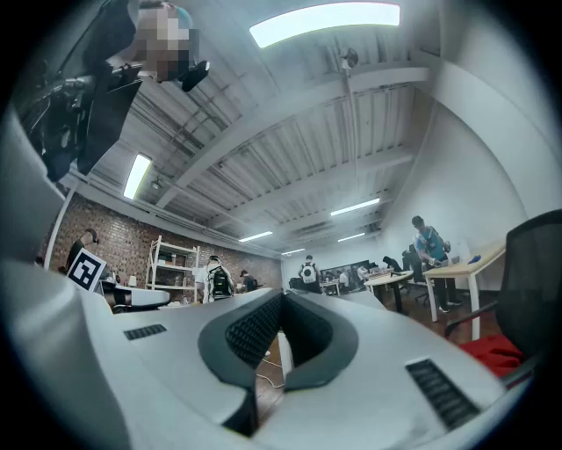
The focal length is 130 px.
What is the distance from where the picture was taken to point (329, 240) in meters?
5.593

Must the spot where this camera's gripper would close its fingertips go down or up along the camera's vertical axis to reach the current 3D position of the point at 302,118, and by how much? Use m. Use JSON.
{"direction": "up", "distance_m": 1.469}

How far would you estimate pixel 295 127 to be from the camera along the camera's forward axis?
65.98 inches

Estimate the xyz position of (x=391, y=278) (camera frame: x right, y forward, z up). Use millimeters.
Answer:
(1943, 1850, -1013)

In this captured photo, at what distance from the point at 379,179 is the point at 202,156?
3802mm

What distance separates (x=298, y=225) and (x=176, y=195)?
138.38 inches

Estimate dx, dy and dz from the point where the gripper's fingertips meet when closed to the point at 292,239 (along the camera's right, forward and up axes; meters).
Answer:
(0.449, 5.158, -0.679)

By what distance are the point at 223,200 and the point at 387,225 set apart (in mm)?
5637

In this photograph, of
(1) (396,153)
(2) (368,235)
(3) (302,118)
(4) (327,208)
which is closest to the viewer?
(3) (302,118)

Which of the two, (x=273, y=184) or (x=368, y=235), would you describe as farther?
(x=368, y=235)

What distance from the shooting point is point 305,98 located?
1049 millimetres

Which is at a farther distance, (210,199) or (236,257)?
(236,257)

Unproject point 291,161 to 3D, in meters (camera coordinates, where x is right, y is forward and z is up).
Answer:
(0.165, 2.235, 1.067)

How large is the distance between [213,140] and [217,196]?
154.8 centimetres

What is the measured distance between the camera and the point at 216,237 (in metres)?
3.978

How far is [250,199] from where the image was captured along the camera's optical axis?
311.5 cm

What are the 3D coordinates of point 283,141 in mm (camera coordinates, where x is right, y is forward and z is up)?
(21, 1876, 1229)

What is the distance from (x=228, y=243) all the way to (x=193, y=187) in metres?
2.509

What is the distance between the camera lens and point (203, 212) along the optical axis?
336.0cm

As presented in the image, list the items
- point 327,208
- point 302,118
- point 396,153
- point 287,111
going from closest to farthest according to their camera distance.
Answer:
point 287,111 → point 302,118 → point 396,153 → point 327,208

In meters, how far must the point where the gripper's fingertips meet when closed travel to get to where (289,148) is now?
2.261

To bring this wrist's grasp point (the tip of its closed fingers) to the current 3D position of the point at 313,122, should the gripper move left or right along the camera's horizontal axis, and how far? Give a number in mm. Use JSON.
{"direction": "right", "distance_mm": 451}

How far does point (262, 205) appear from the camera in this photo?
116.53 inches

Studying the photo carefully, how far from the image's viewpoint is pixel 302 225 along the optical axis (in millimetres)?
4253

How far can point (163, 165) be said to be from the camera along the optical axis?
1.782m

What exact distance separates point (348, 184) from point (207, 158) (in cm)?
296.2

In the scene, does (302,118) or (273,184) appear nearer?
(302,118)
